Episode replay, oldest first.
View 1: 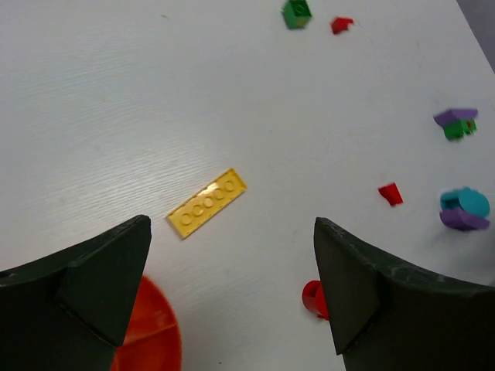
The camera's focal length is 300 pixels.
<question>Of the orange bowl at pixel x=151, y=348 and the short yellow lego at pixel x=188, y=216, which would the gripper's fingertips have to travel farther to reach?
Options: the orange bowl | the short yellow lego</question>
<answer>the short yellow lego</answer>
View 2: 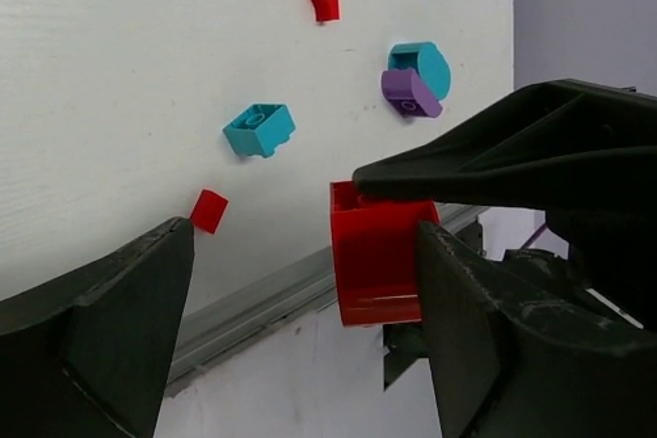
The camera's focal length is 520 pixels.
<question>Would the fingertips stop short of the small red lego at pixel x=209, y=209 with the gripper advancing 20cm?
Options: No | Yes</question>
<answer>No</answer>
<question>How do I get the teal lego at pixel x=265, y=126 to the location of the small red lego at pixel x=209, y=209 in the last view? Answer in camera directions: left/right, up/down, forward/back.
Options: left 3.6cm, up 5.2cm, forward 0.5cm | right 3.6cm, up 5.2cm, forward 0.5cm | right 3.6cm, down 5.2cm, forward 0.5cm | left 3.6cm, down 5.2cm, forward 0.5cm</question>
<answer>left 3.6cm, down 5.2cm, forward 0.5cm</answer>
